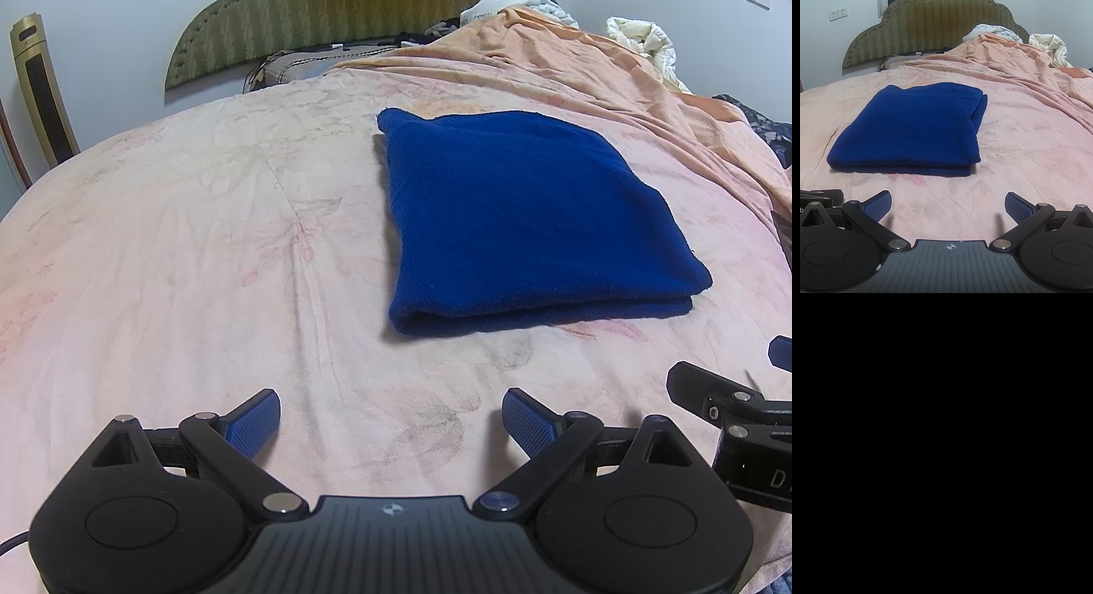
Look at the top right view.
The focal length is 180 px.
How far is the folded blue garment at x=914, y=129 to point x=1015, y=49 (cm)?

about 66.6 centimeters

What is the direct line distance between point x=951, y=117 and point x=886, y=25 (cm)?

about 145.4 centimeters

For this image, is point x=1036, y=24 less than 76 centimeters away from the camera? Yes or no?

no

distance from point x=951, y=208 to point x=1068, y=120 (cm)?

about 30.6 centimeters

